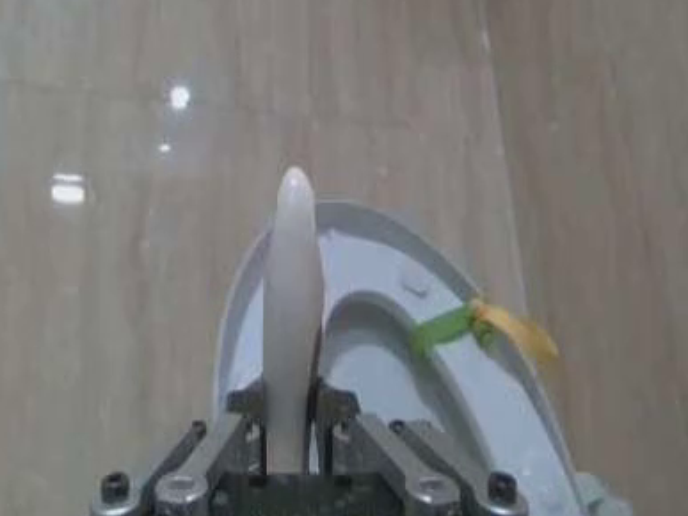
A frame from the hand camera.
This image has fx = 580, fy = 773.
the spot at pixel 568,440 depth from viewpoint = 106 centimeters
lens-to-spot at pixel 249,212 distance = 96 centimeters
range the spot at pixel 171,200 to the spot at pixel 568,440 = 75 centimeters
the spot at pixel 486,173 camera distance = 118 centimeters
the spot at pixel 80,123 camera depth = 86 centimeters
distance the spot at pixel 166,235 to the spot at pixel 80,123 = 19 centimeters
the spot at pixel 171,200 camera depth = 91 centimeters
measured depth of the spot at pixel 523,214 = 116 centimeters
